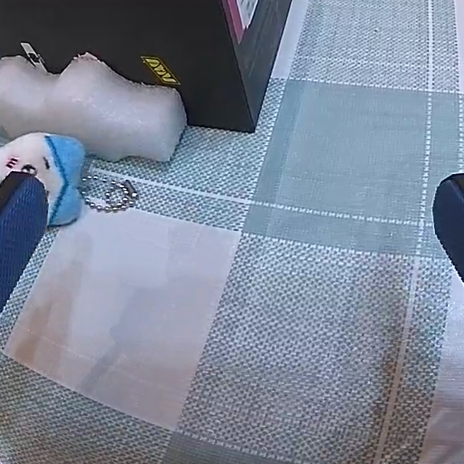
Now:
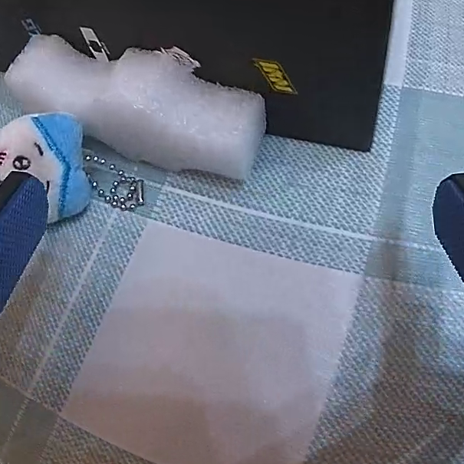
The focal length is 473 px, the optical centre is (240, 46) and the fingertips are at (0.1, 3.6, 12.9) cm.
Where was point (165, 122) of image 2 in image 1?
[99, 118]
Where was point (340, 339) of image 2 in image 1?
[221, 285]
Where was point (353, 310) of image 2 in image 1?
[232, 262]
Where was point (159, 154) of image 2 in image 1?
[98, 145]
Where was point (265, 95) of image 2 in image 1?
[174, 90]
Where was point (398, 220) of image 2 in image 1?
[274, 187]
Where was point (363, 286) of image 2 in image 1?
[241, 241]
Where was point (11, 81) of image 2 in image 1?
out of view
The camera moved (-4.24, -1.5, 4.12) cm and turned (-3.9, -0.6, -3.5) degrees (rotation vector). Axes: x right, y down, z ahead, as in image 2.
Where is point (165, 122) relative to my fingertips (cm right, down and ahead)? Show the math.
Match in image 1: (99, 118)
Lens distortion: too large to triangulate
Estimated depth ≈ 15.3 cm
Right of the camera = (x - centre x) · depth / focal length = (165 - 240) · 15.3 / 473 = -2.4 cm
Down from the camera = (y - centre y) · depth / focal length = (122 - 46) · 15.3 / 473 = 2.5 cm
Offset = (right, down, depth) - fingertips = (-2.4, 2.5, 15.3) - (0.1, 3.6, 12.9) = (-2.5, -1.1, 2.4) cm
Would closing now pinch that exact spot? no
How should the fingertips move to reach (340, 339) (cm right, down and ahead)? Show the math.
Match in image 1: (221, 285)
Lens distortion: too large to triangulate
Estimated depth ≈ 12.7 cm
Right of the camera ≈ 3.2 cm
Down from the camera ≈ 9.3 cm
Offset = (right, down, depth) - fingertips = (3.2, 9.3, 12.7) - (0.1, 3.6, 12.9) = (3.1, 5.7, -0.2) cm
Would closing now pinch that exact spot? no
